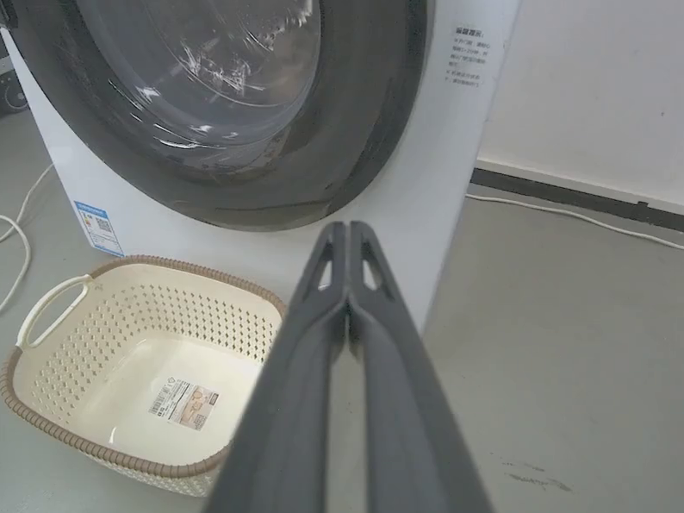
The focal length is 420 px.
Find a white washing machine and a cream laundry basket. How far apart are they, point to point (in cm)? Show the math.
White washing machine: pixel (257, 44), depth ~ 44.8 cm
Cream laundry basket: pixel (130, 380), depth ~ 60.2 cm
Gap across the image ~ 47.4 cm
Depth gap = 60.2 - 44.8 = 15.4 cm
Total distance = sqrt(gap across the image**2 + depth gap**2) = sqrt(47.4**2 + 15.4**2) = 49.8 cm
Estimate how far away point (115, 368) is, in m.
0.612
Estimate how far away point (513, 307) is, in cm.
74.6
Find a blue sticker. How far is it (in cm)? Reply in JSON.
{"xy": [96, 219], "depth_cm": 70.3}
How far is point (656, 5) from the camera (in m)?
0.699
